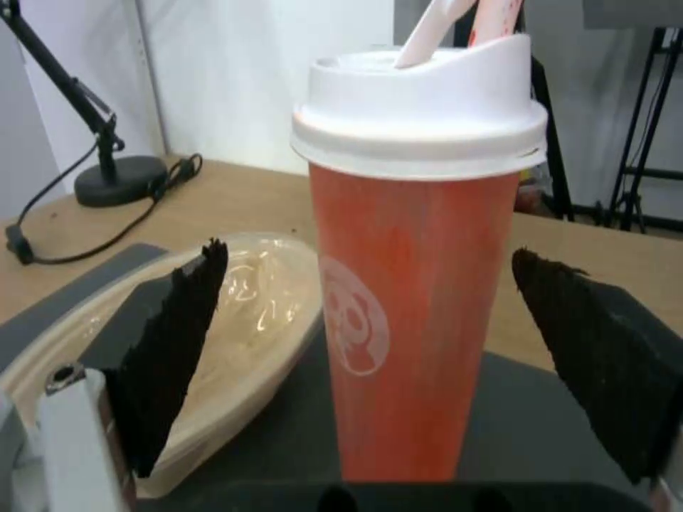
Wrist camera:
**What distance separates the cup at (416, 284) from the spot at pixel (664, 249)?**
474 millimetres

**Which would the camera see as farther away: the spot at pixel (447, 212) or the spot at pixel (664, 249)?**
the spot at pixel (664, 249)

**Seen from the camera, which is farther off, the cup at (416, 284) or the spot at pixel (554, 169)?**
The farther one is the spot at pixel (554, 169).

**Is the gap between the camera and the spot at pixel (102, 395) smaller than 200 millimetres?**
Yes.

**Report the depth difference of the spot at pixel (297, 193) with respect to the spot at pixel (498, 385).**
The spot at pixel (297, 193) is farther by 307 millimetres.

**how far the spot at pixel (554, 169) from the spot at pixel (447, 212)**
Around 2131 millimetres, point to point.

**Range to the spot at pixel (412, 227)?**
I'd estimate 103 millimetres.

